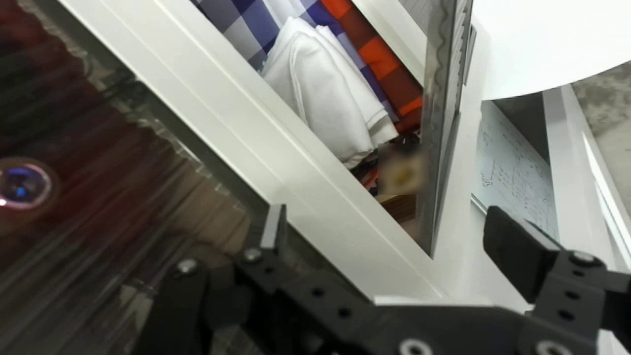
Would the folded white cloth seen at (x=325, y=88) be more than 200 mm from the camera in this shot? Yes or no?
Yes.
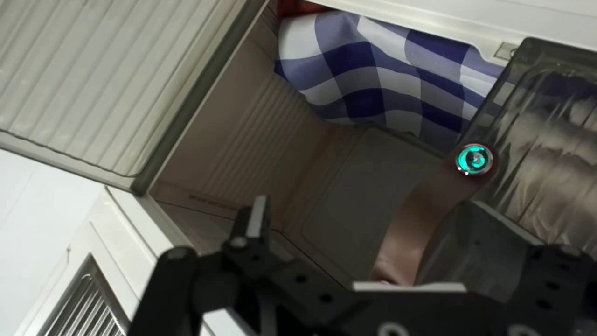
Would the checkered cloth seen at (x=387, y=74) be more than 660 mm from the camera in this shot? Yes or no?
No.
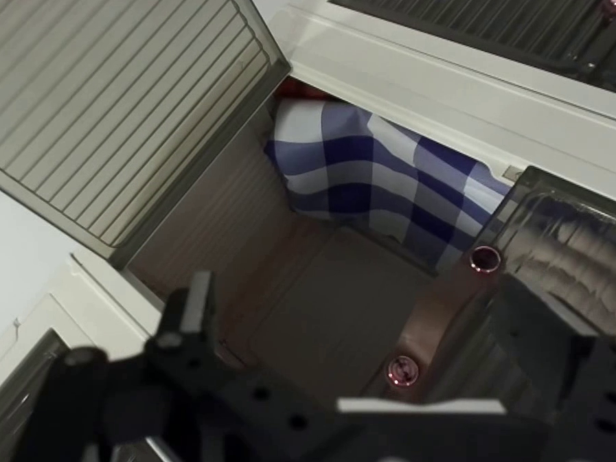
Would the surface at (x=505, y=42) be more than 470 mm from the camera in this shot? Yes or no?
No.
